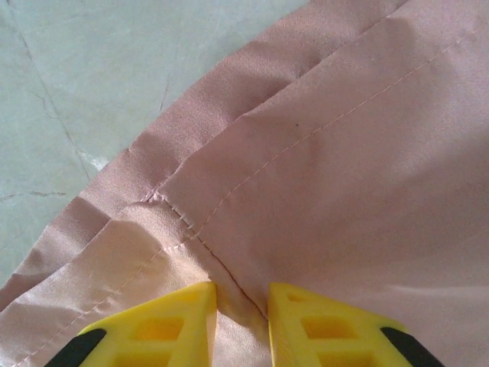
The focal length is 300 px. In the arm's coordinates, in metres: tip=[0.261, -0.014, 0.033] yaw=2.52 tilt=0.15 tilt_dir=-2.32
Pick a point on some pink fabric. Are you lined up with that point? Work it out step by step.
Pink fabric: pixel (322, 164)
Spot straight below the gripper: (242, 298)
Gap right in the image ≈ 0.024 m
Gap up in the image ≈ 0.040 m
Image right, in the arm's axes = (cos(yaw), sin(yaw)) = (cos(2.52), sin(2.52)) = (-0.813, 0.582)
Image up, in the arm's axes = (-sin(yaw), cos(yaw)) = (-0.582, -0.813)
Move = gap right * image right + gap up * image up = 0.024 * (-0.813, 0.582) + 0.040 * (-0.582, -0.813) = (-0.043, -0.019) m
New position = tip + move = (0.261, -0.014) + (-0.043, -0.019) = (0.218, -0.033) m
Distance to move = sqrt((-0.043)^2 + (-0.019)^2) = 0.047 m
Lined up (within 0.02 m)? 0.047 >= 0.02, so no
